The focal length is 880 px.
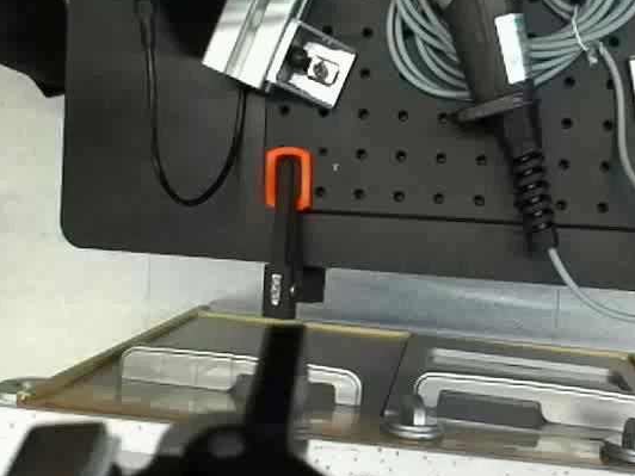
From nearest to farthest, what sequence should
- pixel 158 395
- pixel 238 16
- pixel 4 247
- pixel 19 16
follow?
1. pixel 238 16
2. pixel 158 395
3. pixel 19 16
4. pixel 4 247

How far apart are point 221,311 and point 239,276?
61 mm

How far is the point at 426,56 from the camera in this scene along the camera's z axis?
63.4cm

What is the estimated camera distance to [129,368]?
35.35 inches

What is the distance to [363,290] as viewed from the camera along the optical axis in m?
1.272

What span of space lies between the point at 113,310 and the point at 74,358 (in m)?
0.098

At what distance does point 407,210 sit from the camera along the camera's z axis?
2.194 ft

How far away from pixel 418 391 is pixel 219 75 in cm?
35.5

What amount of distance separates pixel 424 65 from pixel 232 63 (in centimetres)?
14.3

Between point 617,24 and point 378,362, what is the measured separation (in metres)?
0.524

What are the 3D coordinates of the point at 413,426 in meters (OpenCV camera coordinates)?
(0.084, 0.164, 0.753)

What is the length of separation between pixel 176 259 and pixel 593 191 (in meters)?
0.801

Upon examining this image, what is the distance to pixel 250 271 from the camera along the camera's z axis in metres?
1.301

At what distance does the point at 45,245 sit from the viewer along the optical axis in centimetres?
136.3

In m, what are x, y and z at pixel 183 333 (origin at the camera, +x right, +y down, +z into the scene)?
(-0.153, 0.111, 1.029)

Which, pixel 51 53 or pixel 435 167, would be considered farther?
pixel 51 53

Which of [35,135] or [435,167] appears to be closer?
[435,167]

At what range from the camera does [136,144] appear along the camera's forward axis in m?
0.721

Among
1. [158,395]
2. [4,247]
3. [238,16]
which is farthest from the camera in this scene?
[4,247]

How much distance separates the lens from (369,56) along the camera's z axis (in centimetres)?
65.9

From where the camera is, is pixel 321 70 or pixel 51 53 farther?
pixel 51 53

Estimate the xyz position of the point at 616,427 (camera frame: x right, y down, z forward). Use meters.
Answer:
(0.280, 0.178, 0.796)

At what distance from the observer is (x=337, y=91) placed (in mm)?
661
